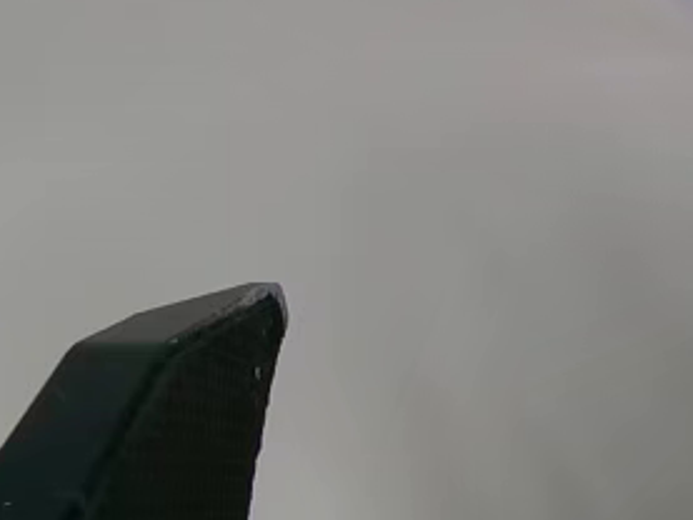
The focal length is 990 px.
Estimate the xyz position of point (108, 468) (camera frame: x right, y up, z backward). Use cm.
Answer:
(-1.5, -1.3, -6.6)

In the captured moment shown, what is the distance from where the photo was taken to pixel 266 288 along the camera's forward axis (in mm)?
102

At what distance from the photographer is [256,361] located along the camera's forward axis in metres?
0.097

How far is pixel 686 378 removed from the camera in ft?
0.770

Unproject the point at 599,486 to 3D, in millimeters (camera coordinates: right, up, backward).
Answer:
(58, -52, -221)

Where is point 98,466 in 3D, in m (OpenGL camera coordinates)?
(-0.015, -0.013, -0.066)

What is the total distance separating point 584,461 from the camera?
0.225 m

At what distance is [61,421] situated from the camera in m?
0.071

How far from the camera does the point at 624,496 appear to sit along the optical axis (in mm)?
218

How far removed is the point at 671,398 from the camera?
0.232m

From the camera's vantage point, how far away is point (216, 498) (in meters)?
0.084

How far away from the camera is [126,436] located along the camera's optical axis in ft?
0.225

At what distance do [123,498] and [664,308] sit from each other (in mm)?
204
